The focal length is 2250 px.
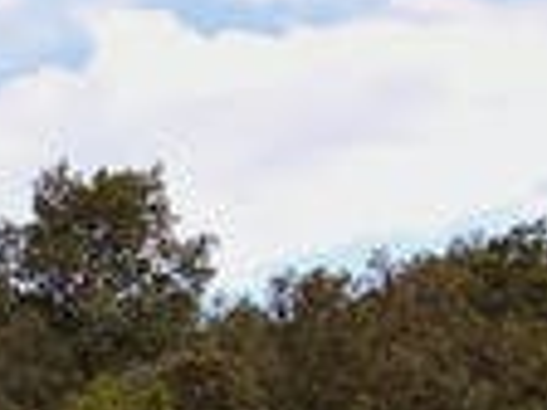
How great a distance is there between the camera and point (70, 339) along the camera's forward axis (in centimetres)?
3585

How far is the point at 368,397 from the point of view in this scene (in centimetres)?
3363

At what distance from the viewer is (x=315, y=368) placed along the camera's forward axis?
3433 centimetres

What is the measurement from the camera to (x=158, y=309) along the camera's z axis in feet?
119

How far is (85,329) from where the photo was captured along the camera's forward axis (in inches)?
1411

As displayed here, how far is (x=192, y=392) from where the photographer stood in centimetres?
3441
